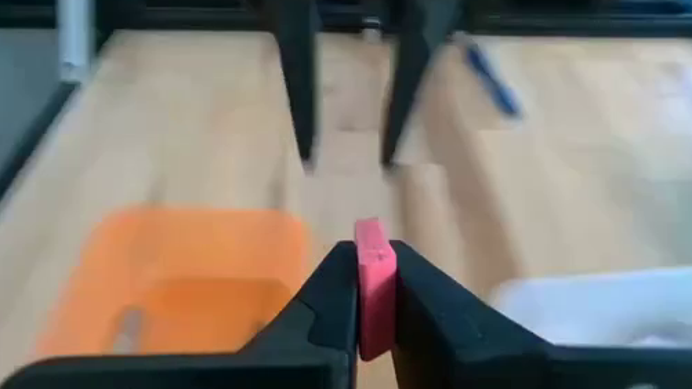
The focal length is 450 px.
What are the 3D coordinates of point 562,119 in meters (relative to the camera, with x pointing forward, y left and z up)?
(0.440, -0.211, 0.073)

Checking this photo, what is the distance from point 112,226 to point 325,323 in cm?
24.6

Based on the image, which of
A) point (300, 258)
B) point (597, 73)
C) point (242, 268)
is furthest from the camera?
point (597, 73)

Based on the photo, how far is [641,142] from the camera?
42.0 cm

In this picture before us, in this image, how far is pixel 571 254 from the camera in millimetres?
336

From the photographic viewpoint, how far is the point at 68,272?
31.3 cm

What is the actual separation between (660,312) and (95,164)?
441 millimetres

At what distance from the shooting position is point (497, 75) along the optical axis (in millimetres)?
485

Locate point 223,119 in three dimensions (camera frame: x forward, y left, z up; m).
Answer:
(0.429, 0.119, 0.073)

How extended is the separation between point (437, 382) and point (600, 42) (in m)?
0.593

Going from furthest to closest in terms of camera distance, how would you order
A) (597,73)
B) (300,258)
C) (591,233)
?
(597,73) → (591,233) → (300,258)

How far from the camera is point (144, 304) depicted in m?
0.297

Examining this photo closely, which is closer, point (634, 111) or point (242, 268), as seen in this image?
point (242, 268)

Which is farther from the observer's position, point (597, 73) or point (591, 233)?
point (597, 73)

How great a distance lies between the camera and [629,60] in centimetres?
51.1

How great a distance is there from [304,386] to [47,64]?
584 millimetres

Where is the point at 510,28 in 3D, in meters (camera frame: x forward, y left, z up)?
(0.541, -0.198, 0.201)

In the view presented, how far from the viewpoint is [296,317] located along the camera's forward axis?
0.068m

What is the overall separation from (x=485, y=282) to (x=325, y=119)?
0.691 ft

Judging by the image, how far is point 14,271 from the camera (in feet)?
1.026

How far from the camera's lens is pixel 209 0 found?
1.804 feet

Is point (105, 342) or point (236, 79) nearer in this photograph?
point (105, 342)

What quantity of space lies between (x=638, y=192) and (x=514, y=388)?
406 mm
